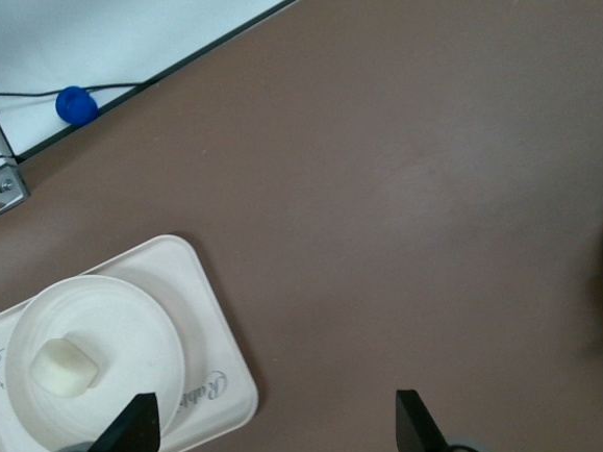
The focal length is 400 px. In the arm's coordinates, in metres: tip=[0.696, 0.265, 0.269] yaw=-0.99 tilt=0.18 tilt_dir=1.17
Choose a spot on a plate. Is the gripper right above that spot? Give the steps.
Plate: at (118, 325)
Where the gripper would land: (317, 316)
Gap right in the image ≈ -0.218 m
Gap up in the image ≈ -0.009 m
Image right, in the arm's axes = (cos(yaw), sin(yaw)) = (cos(-0.99), sin(-0.99)) = (0.549, -0.836)
Image up, in the arm's axes = (-sin(yaw), cos(yaw)) = (0.836, 0.549)
Move = gap right * image right + gap up * image up = -0.218 * (0.549, -0.836) + (-0.009) * (0.836, 0.549) = (-0.127, 0.177) m
Target = tip + move = (0.696, 0.265) + (-0.127, 0.177) = (0.569, 0.442) m
Length of the move = sqrt((-0.127)^2 + 0.177^2) = 0.218 m
Lined up (within 0.02 m)? 0.218 >= 0.02, so no
